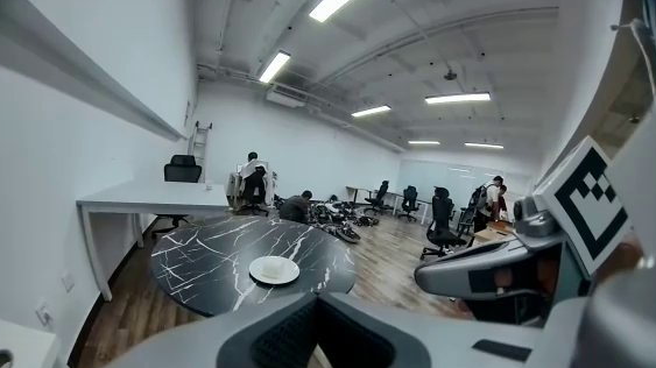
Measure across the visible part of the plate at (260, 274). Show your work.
Physical size ≈ 15.3 cm
Opposite edges: (248, 270), (298, 270)
Size in pixels = 298 - 248 = 50 px
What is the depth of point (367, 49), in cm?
251.0
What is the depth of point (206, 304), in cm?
33.3
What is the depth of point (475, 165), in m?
4.78
